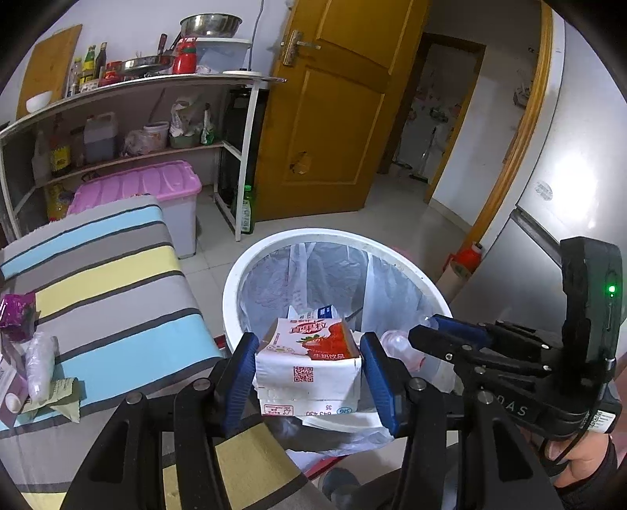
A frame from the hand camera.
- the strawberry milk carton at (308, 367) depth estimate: 10 centimeters
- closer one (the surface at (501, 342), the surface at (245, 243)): the surface at (501, 342)
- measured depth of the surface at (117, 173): 71 centimeters
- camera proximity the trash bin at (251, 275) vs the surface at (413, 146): the trash bin at (251, 275)
